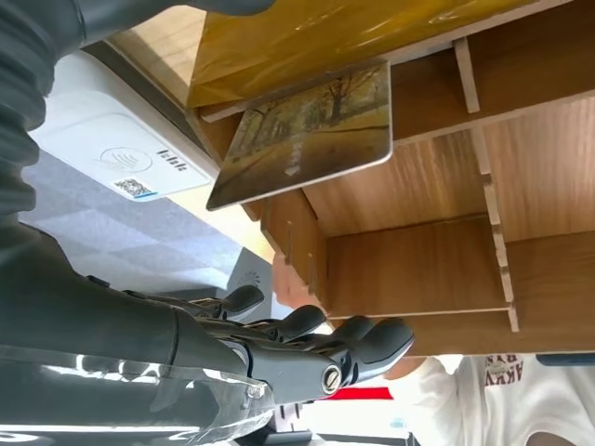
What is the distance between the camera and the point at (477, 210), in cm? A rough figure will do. It's about 22 centimeters away.
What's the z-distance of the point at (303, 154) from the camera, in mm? 111 millimeters, roughly.
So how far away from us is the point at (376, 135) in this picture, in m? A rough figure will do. It's roughly 0.10 meters from the lens.
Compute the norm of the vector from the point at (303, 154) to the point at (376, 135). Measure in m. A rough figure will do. That's roughly 0.02 meters.
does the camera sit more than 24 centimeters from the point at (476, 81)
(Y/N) N
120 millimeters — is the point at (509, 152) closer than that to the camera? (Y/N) N
